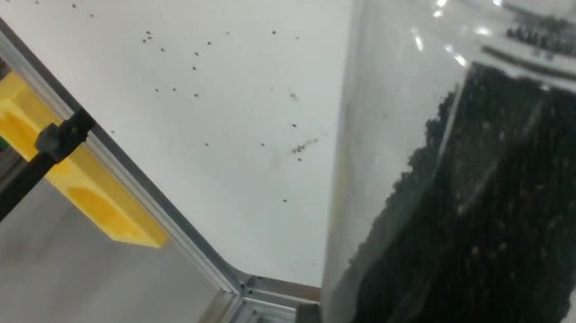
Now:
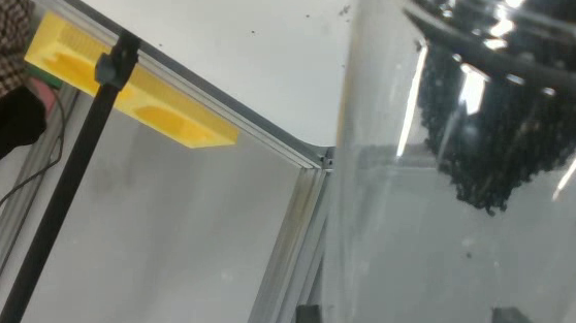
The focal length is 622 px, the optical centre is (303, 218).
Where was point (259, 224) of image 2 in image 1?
out of view
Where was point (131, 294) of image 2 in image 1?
out of view
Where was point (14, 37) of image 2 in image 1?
out of view
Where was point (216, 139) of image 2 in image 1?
[142, 238]
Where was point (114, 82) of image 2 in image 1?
[53, 153]
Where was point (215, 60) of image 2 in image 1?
[162, 161]
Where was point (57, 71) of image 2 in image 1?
[0, 128]
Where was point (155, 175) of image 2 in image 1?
[68, 259]
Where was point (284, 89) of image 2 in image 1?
[222, 207]
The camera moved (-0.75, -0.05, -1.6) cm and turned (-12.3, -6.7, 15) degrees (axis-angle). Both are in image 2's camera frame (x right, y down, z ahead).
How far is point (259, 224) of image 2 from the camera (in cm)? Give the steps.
In image 1: out of view, so can't triangulate
Depth ~ 121.5 cm
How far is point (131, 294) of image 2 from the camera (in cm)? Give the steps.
In image 1: out of view, so can't triangulate
Depth ~ 140.1 cm
